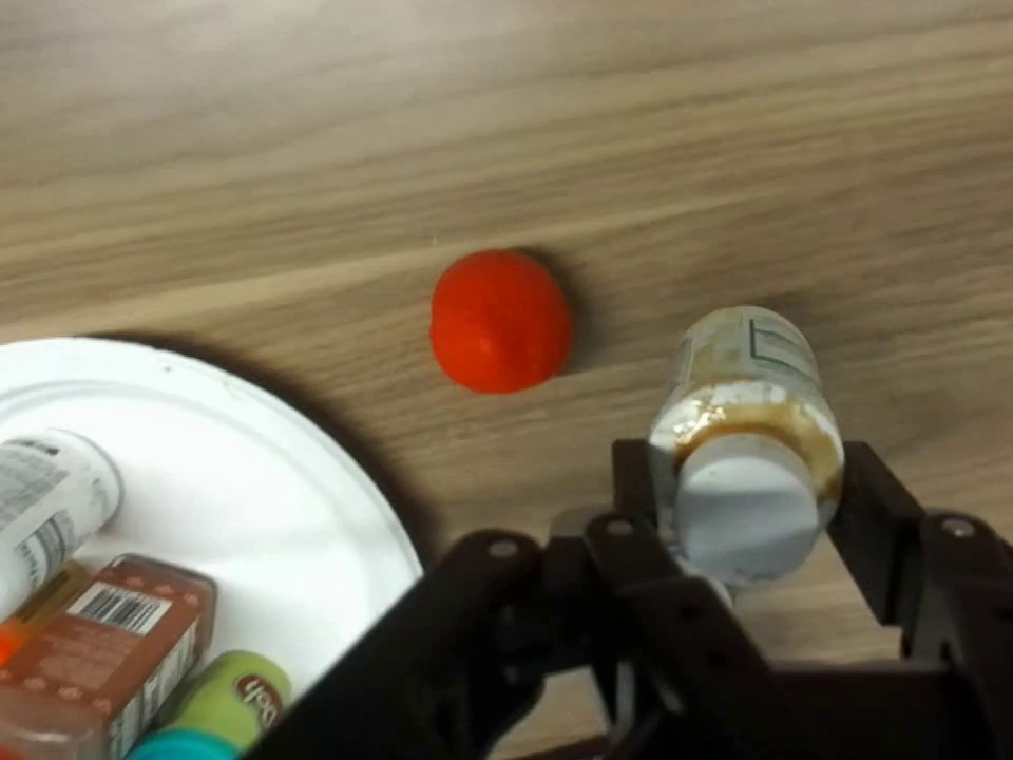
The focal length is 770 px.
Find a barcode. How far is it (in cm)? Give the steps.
Location: (109, 605)
Opposite edges: (80, 596), (158, 619)
Size in pixels = sqrt((158 - 80)^2 + (619 - 596)^2) = 81 px
Real size ≈ 3.0 cm
Distance = focal length * real size / size in pixels = 770 * 3.0 / 81 = 28.5 cm
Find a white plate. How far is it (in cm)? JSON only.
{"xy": [254, 505], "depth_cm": 30.2}
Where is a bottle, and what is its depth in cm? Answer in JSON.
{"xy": [30, 497], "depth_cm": 26.3}
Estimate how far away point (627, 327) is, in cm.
26.3
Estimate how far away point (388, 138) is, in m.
0.243
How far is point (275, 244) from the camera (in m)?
0.259
